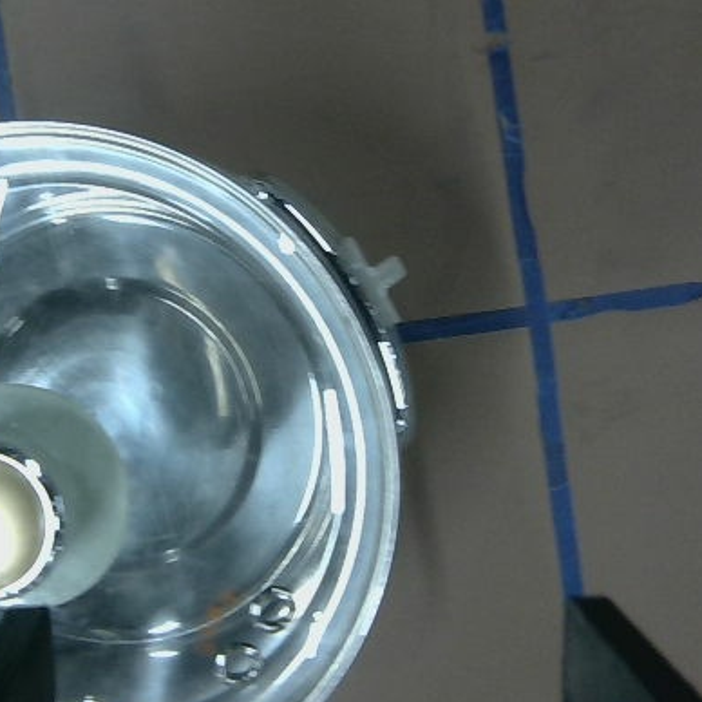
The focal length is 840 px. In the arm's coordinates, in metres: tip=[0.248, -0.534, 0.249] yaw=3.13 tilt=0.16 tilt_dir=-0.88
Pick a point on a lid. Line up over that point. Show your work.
Lid: pixel (80, 263)
Spot straight below the gripper: (318, 472)
Offset right in the image ~ -0.097 m
Offset up in the image ~ 0.085 m
Image right, in the arm's axes = (cos(yaw), sin(yaw)) = (cos(3.13), sin(3.13)) = (-1.000, 0.012)
Image up, in the arm's axes = (-sin(yaw), cos(yaw)) = (-0.012, -1.000)
Move = offset right * image right + offset up * image up = -0.097 * (-1.000, 0.012) + 0.085 * (-0.012, -1.000) = (0.096, -0.086) m
Goal = tip + move = (0.248, -0.534) + (0.096, -0.086) = (0.344, -0.620) m
Distance to move = sqrt(0.096**2 + (-0.086)**2) = 0.129 m
Lined up already (within 0.02 m)? 0.129 >= 0.02, so no
